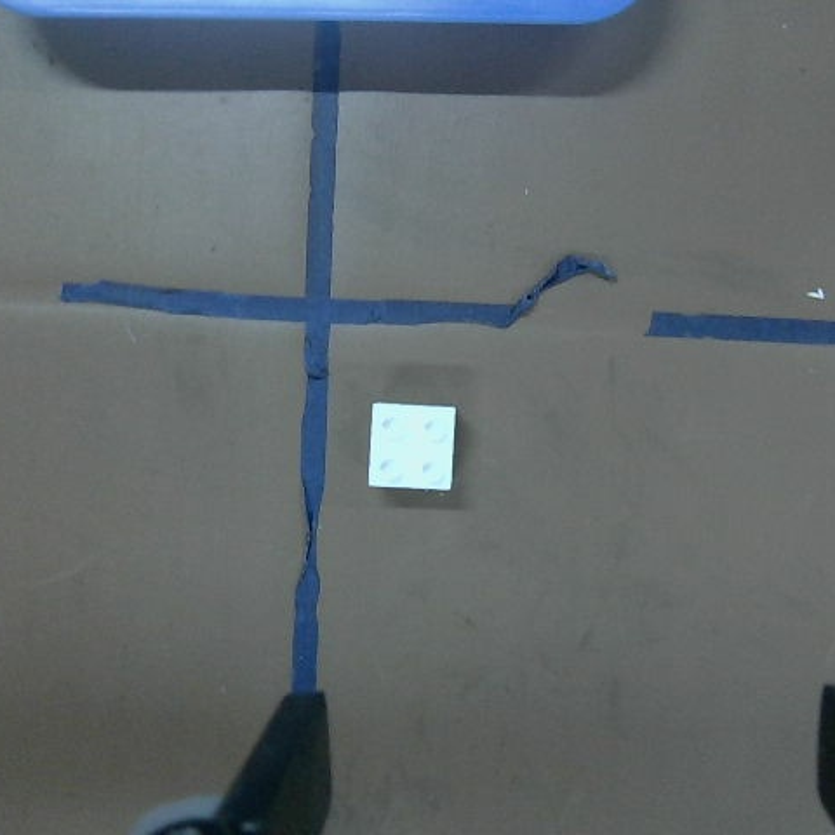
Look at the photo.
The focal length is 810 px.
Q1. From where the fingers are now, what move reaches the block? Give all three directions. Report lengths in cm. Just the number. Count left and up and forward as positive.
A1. +5.0, +3.4, +15.5

